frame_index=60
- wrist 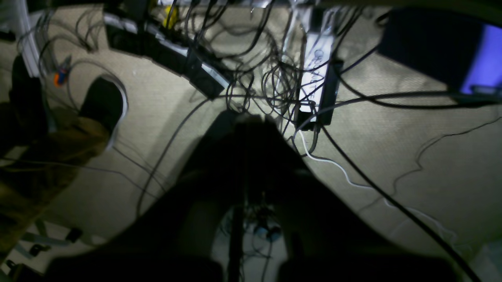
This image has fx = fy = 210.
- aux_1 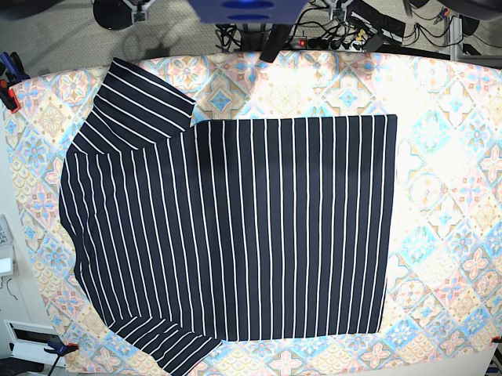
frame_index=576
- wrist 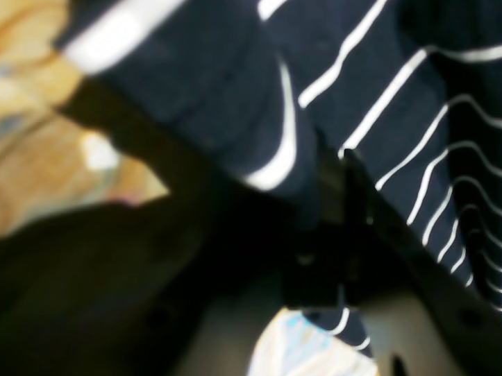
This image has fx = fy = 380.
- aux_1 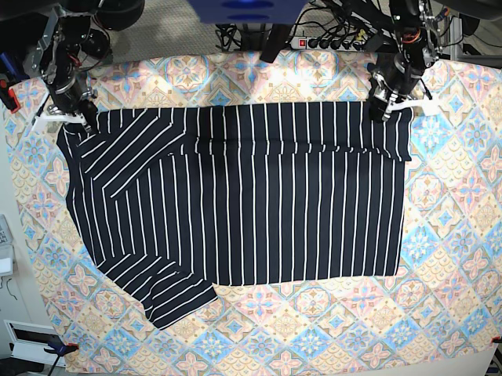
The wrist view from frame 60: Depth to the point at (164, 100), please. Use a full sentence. By my estimate, the point at (164, 100) is 76.6 cm from the camera.
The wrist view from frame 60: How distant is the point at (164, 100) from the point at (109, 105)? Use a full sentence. The distance separating the point at (109, 105) and the point at (164, 100) is roughly 19.3 cm.
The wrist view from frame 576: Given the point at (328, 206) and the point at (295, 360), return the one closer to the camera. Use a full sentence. Comparing the point at (328, 206) with the point at (295, 360), the nearer to the camera is the point at (328, 206).
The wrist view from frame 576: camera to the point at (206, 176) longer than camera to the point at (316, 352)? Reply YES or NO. NO
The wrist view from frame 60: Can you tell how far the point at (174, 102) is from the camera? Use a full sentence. Relative to the camera, the point at (174, 102) sits at a depth of 76.7 cm.
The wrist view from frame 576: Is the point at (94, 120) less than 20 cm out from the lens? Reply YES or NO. YES
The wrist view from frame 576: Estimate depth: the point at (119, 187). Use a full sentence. The point at (119, 187) is at a depth of 8.8 cm.
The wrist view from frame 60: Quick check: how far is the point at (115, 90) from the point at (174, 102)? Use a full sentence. Measured point to point, the point at (115, 90) and the point at (174, 102) are 19.6 cm apart.
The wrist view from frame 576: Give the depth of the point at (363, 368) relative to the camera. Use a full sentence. From where the picture was taken, the point at (363, 368) is about 17.5 cm away.
